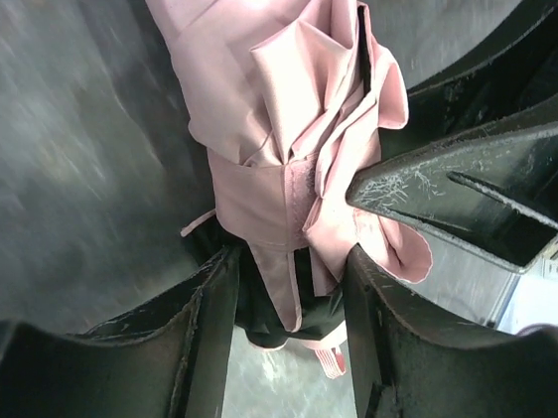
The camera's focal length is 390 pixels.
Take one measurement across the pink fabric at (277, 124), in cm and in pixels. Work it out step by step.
Actual size ≈ 6.7 cm
Opposite edges: (207, 148), (402, 82)
Apparent size = √((402 − 207)² + (148 − 82)²) = 206 px
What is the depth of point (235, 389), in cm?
17.7
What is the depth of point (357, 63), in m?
0.116
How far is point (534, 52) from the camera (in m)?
0.163
